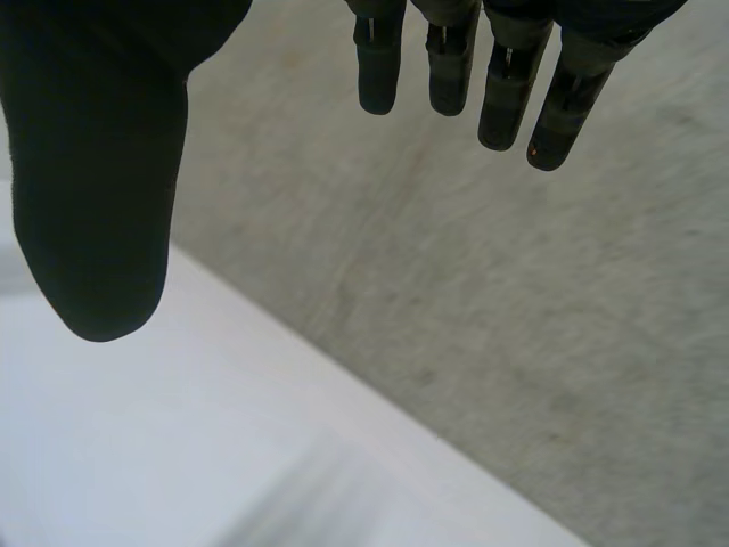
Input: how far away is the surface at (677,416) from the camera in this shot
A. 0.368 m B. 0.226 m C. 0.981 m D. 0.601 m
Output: D.
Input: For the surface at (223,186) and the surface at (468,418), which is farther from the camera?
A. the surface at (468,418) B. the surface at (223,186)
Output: B.
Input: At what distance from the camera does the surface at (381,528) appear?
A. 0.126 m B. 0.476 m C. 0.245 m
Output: B.
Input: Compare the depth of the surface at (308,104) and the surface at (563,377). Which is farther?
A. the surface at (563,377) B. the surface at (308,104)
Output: B.
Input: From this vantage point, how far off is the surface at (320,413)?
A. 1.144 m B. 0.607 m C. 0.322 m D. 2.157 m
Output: B.
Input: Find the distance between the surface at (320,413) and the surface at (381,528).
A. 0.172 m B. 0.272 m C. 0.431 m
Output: A.
